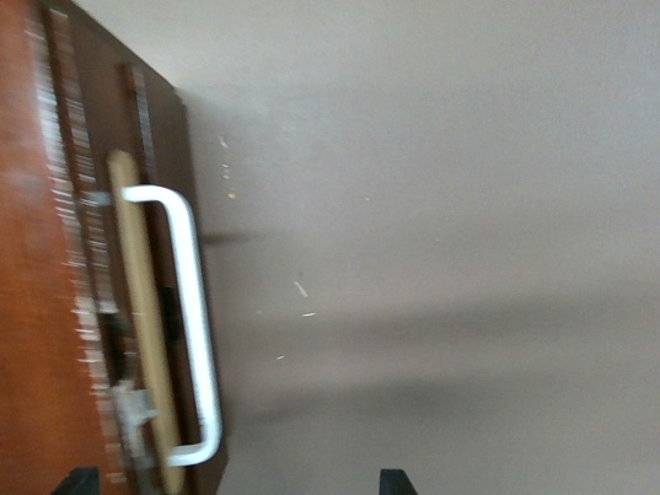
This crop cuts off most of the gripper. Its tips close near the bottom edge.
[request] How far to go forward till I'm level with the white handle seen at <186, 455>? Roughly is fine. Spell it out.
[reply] Eleven centimetres
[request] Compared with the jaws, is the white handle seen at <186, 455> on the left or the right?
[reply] Left
